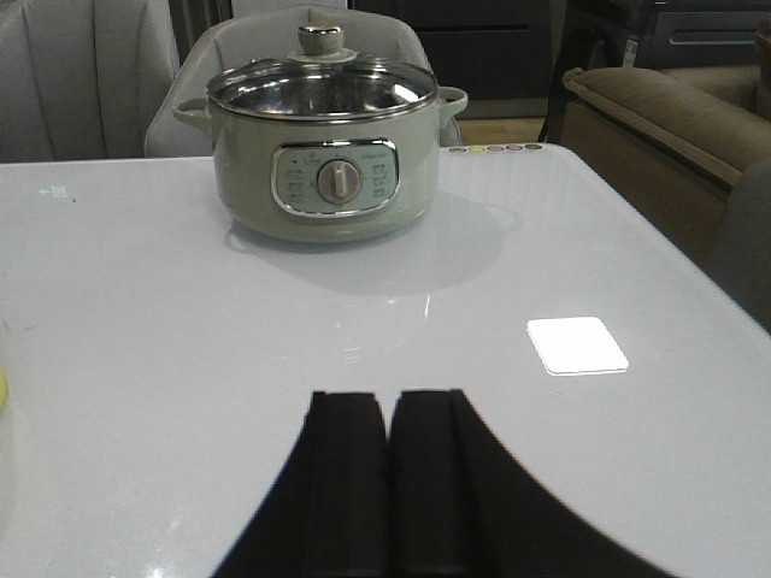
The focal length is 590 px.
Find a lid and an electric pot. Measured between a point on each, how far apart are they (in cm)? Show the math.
Lid: pixel (328, 83), depth: about 60.4 cm
Electric pot: pixel (322, 133), depth: about 52.9 cm
Difference across the image: about 6.8 cm
Depth difference = 60.4 - 52.9 = 7.5 cm
Straight-line distance = sqrt(difference across the image^2 + depth difference^2) = sqrt(6.8^2 + 7.5^2) = 10.1 cm
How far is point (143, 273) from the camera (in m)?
0.57
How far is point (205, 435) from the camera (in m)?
0.40
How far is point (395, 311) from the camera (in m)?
0.52
